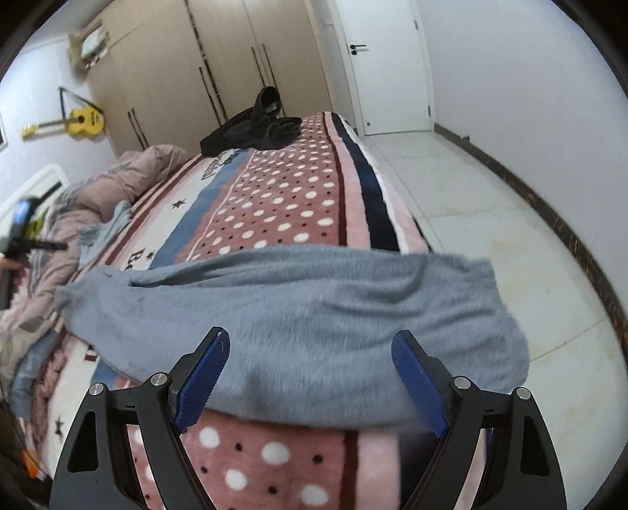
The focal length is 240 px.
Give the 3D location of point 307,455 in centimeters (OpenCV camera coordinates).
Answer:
(-0.1, 12.8, 12.8)

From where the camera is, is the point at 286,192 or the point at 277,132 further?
the point at 277,132

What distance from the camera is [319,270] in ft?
0.750

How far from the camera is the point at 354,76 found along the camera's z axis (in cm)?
175.5

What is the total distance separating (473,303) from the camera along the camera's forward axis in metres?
0.159

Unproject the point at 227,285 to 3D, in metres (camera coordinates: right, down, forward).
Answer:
(-0.091, 0.021, 0.262)

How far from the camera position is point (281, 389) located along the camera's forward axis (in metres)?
0.140

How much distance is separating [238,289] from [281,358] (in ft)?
0.381

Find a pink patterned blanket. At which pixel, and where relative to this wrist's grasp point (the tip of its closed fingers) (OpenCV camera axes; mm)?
[283,204], offset (-43, -140, 264)

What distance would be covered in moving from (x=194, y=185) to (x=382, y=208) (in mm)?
582

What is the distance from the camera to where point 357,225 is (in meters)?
0.301

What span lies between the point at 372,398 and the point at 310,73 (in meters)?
1.935

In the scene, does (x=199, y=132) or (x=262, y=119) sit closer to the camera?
(x=262, y=119)

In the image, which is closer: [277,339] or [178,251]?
[277,339]

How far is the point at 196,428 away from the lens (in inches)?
6.13

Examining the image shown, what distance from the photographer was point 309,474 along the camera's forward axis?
117 millimetres

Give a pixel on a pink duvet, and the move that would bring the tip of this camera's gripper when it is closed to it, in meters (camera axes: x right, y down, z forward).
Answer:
(118, 177), offset (-0.819, -0.422, 0.617)

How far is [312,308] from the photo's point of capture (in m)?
0.181

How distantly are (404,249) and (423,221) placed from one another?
3.094 ft
